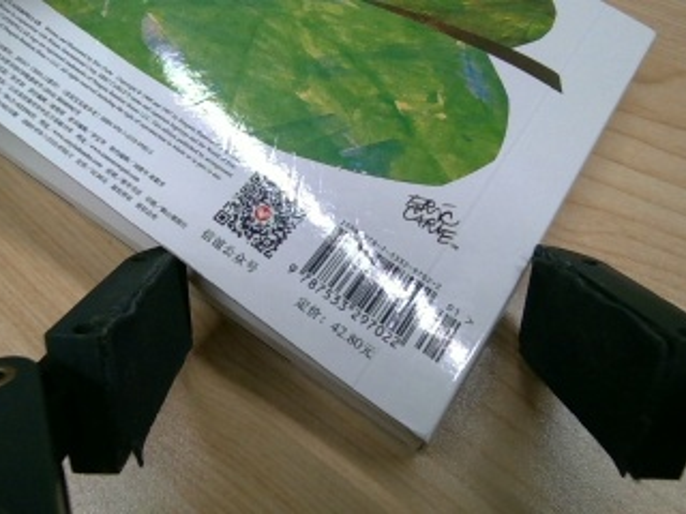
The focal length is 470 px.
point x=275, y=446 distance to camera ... 9 cm
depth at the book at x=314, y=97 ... 10 cm
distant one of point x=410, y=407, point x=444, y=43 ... point x=444, y=43
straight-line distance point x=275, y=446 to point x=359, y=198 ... 5 cm
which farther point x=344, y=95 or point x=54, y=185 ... point x=54, y=185
